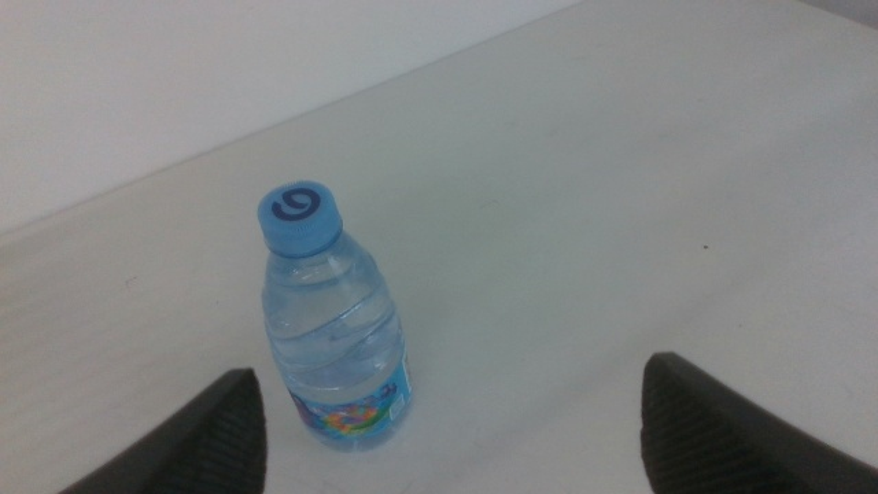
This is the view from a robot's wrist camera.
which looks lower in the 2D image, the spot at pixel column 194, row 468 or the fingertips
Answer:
The spot at pixel column 194, row 468
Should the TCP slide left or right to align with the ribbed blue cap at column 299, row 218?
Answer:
left
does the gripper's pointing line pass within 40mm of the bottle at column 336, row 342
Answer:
No
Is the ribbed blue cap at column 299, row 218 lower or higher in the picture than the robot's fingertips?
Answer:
Higher
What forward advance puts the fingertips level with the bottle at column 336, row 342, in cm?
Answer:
14.4
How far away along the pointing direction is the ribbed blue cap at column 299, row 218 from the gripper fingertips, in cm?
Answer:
13.4
